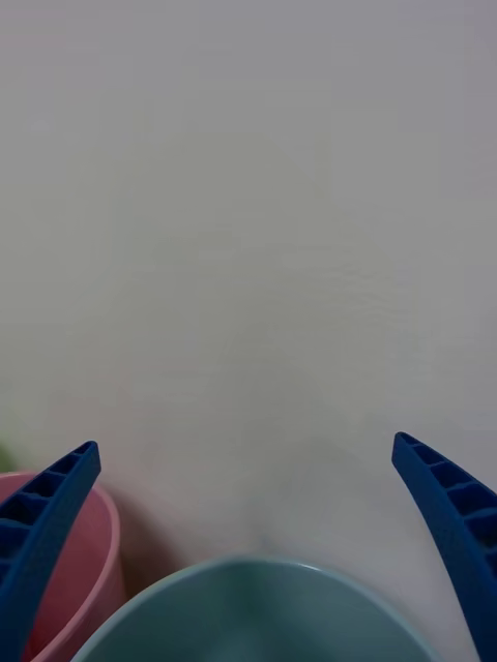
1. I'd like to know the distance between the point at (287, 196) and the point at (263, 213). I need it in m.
0.014 meters.
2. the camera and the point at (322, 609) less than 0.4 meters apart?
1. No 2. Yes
2
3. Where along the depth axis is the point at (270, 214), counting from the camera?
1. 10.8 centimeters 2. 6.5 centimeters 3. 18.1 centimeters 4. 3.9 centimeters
3
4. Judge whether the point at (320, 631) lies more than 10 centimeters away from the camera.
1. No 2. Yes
2
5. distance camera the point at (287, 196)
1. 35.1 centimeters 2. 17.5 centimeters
2
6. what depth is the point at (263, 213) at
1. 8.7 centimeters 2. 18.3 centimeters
2
